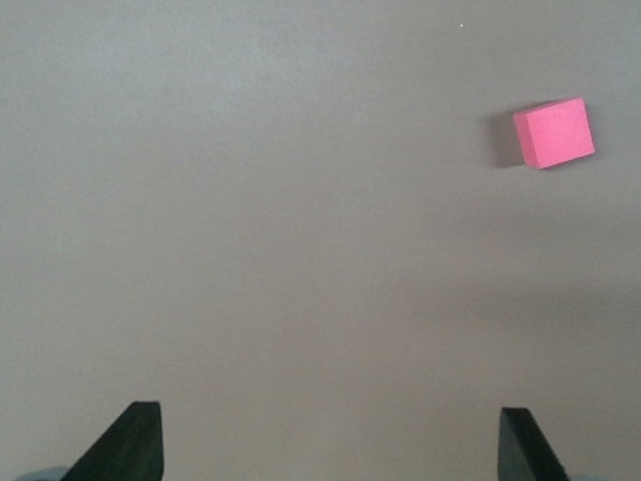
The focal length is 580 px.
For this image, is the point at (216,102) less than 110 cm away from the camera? yes
